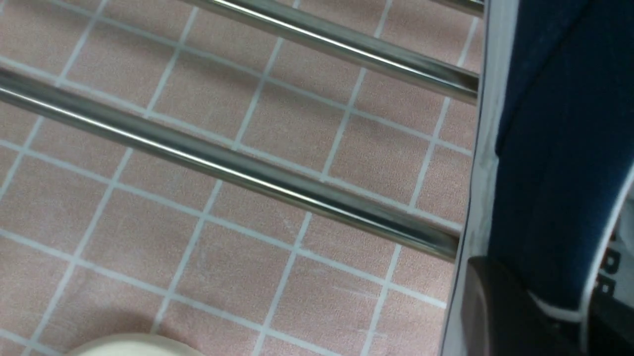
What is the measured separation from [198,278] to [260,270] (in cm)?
3.0

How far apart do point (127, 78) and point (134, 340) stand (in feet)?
0.454

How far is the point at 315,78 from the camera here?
0.828 feet

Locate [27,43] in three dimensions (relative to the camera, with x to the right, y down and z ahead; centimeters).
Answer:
(-16.6, -7.9, 25.0)

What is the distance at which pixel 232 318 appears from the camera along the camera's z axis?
216 millimetres

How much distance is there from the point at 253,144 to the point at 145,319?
0.102m

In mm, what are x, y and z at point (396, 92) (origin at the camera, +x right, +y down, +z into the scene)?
(39, -53, 253)

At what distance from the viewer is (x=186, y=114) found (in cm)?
24.4

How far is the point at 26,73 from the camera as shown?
247mm

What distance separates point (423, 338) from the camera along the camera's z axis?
22.1cm

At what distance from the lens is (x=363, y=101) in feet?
0.822

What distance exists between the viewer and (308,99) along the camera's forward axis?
0.818 feet

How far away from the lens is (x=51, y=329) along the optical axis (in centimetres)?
21.5

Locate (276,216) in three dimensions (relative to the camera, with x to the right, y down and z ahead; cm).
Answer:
(-2.6, 1.6, 23.2)

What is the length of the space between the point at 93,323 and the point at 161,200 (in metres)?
0.066

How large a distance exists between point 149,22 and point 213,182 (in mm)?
102

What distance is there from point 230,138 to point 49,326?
12.5 cm

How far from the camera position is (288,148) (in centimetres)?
24.2
